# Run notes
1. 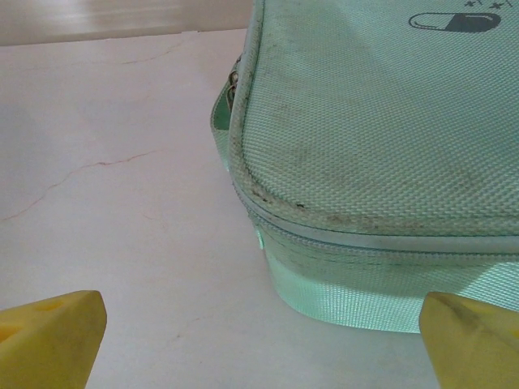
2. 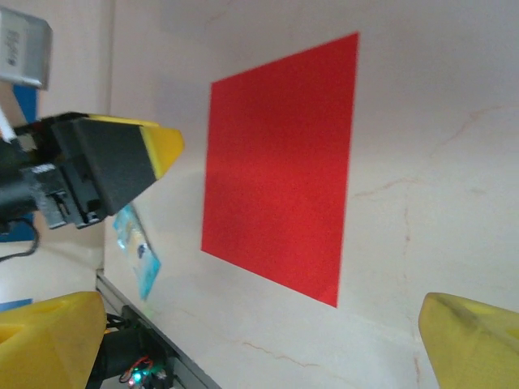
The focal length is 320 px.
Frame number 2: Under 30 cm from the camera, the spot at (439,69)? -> Yep
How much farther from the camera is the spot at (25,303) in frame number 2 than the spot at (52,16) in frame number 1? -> 20.3 cm
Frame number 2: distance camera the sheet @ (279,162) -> 27.7 cm
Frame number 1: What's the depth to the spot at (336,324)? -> 15.6 cm
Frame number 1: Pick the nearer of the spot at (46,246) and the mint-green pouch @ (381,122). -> The mint-green pouch @ (381,122)
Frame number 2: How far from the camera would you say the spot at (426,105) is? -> 18.3 cm
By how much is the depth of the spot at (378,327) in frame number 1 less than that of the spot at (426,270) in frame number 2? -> 3.9 cm
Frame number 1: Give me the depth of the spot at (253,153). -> 11.2 cm
